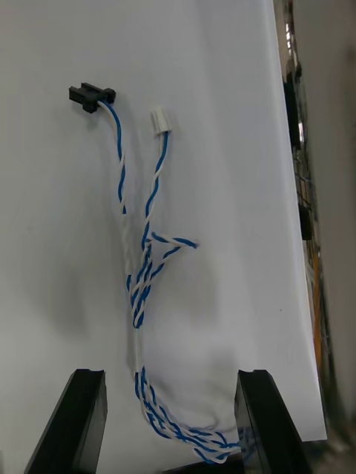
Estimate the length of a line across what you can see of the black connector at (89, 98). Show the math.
Actual span ≈ 1.4 cm
Edges: (69, 94), (112, 103)
Span in pixels = √((112 - 69)² + (103 - 94)²) = 44 px
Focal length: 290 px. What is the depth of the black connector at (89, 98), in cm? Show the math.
Distance = focal length × actual span / span in pixels = 290 × 1.4 / 44 = 9.2 cm
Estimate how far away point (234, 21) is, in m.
0.093
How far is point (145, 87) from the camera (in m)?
0.097
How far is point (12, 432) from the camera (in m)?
0.132
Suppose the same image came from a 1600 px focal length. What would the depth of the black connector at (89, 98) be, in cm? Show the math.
Distance = focal length × actual span / span in pixels = 1600 × 1.4 / 44 = 50.9 cm
